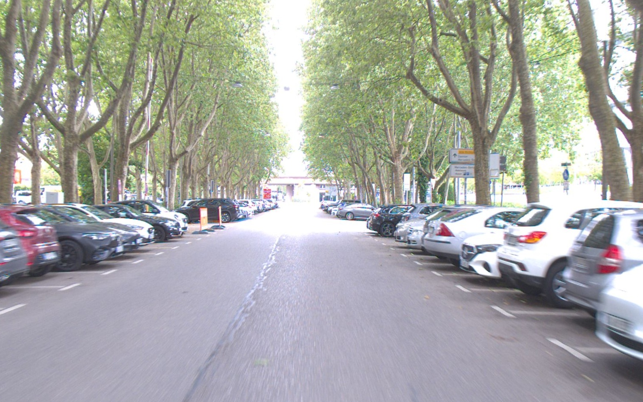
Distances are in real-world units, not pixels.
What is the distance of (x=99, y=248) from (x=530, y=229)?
30.2ft

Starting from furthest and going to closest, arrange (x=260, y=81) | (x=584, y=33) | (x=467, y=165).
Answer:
1. (x=260, y=81)
2. (x=467, y=165)
3. (x=584, y=33)

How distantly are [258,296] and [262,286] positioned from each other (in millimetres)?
1367

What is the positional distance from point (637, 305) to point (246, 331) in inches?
159

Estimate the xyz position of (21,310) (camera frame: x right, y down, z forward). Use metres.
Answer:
(-4.17, 1.45, 9.53)

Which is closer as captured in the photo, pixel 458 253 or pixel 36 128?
pixel 458 253

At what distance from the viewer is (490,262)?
12920mm

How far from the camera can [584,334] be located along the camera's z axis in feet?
26.4

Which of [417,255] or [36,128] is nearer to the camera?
[417,255]

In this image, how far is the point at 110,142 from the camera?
62.4m

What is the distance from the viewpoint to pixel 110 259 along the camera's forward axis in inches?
595

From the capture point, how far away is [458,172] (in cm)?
3597

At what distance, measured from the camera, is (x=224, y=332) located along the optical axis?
302 inches

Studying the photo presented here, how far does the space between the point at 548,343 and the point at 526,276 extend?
11.2ft

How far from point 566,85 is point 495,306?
149 feet

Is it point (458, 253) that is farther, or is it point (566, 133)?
point (566, 133)

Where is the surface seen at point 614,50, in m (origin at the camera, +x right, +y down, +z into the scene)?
(13.20, -6.46, 30.97)

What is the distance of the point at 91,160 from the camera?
59.0 metres

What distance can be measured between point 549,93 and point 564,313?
47.8 meters

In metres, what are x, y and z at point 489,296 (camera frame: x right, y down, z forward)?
(2.73, 1.49, 11.22)

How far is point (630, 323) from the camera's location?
6097 mm

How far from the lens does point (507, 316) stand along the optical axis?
9.11 metres

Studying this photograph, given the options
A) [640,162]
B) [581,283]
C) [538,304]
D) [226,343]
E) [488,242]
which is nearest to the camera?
[226,343]
